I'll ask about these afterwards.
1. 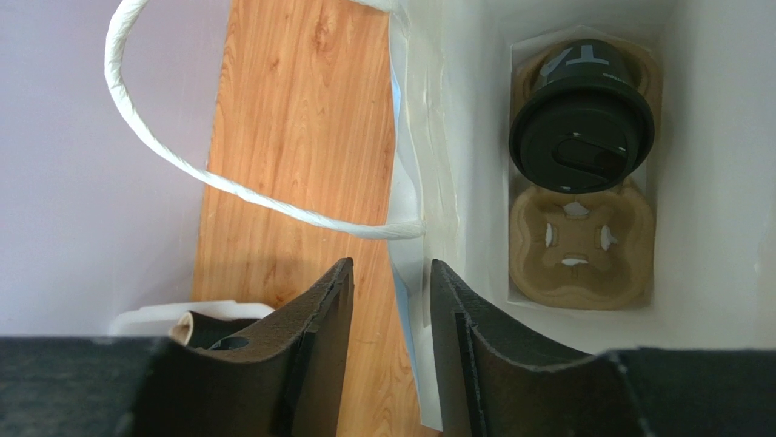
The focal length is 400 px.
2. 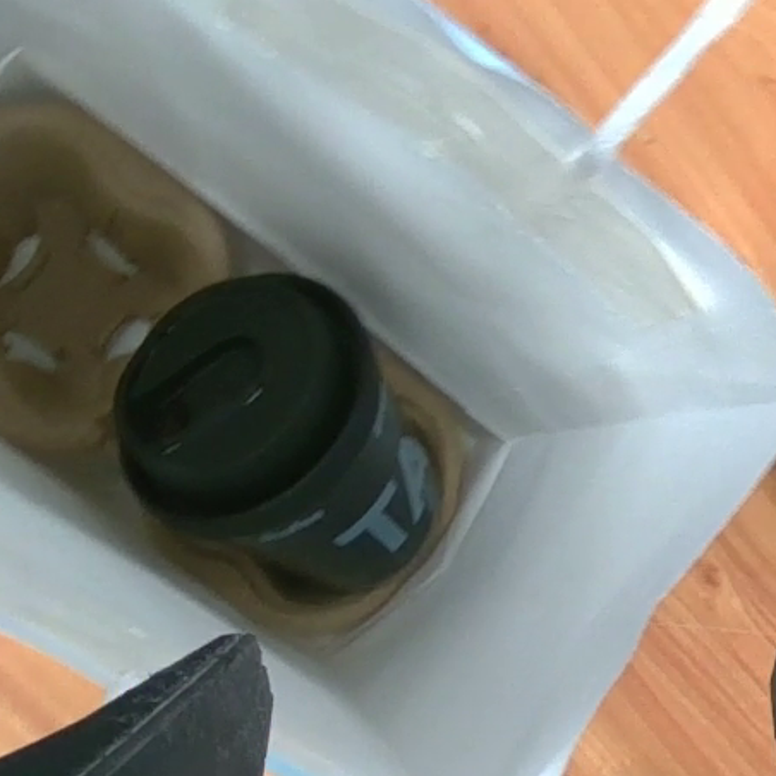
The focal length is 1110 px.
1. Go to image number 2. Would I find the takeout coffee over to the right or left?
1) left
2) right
1
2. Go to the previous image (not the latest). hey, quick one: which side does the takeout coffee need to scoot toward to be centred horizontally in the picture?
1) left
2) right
1
